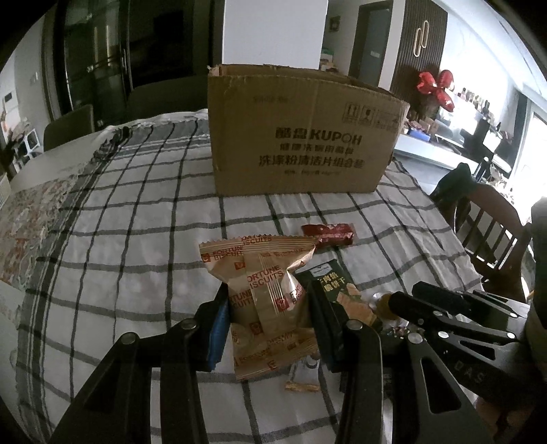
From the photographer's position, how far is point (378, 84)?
184.3 centimetres

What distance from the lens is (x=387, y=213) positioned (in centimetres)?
26.7

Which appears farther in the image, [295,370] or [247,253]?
[295,370]

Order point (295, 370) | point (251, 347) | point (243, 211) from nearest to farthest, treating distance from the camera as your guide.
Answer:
point (251, 347) → point (295, 370) → point (243, 211)

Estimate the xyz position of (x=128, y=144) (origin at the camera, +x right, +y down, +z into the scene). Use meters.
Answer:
(-0.331, -0.204, 0.375)

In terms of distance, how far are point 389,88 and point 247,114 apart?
98.83 inches

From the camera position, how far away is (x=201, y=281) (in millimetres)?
182

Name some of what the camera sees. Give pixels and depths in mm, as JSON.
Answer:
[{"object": "large brown cardboard box", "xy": [300, 136], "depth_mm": 207}]

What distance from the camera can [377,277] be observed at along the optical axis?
0.20 metres

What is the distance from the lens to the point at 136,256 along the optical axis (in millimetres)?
191

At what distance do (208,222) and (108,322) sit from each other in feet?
0.51

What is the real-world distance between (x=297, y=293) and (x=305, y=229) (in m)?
0.12

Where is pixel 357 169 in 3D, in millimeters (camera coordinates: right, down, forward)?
(113, -82, 251)

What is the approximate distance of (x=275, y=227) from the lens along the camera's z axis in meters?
0.23

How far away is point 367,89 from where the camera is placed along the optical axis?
167 millimetres

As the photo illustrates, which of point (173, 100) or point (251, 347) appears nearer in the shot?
point (251, 347)

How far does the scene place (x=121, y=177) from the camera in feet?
0.94

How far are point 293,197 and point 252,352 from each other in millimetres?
208
